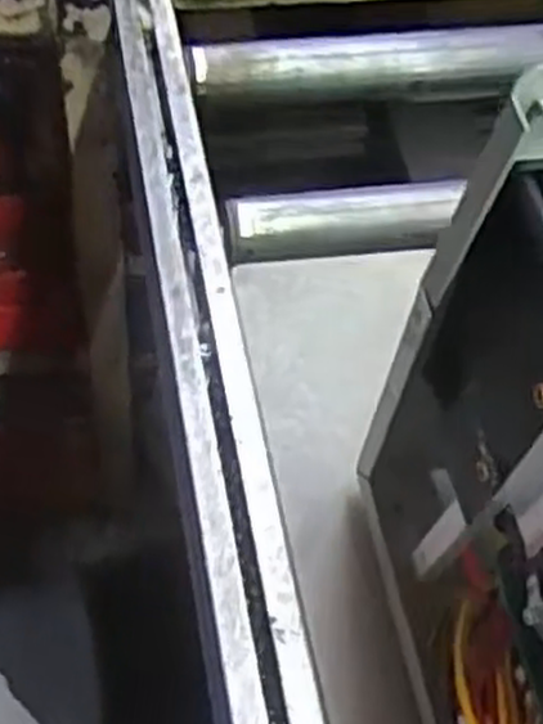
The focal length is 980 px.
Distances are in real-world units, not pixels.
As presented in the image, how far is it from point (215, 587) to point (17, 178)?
2.174ft

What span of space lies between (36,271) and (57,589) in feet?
1.450

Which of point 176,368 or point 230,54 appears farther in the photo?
point 230,54

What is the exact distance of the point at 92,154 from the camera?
0.809m

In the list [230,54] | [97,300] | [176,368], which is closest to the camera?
[176,368]

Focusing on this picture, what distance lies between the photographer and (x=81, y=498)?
1175 mm

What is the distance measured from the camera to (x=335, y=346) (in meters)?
0.537

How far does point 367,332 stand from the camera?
53.8 cm

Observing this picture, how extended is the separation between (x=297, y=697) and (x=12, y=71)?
0.815 metres

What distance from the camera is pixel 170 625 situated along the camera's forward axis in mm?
1196

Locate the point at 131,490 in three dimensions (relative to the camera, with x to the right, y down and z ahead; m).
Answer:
(-0.168, 0.154, 1.156)

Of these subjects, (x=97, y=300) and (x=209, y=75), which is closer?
(x=209, y=75)

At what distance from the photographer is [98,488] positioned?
116.6 centimetres

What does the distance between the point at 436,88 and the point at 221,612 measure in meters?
0.453

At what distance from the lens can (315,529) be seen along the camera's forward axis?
0.478 metres

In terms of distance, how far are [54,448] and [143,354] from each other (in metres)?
0.197

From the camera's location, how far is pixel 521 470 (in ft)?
1.134

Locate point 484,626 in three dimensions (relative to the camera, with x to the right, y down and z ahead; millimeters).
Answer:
(80, 101, 378)

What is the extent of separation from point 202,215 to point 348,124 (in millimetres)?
518

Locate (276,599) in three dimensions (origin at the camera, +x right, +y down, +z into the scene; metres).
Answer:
(0.001, 0.110, 0.451)

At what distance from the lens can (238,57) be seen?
697 mm

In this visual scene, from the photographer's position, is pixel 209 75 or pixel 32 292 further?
pixel 32 292

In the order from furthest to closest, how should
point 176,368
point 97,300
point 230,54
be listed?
point 97,300 > point 230,54 > point 176,368
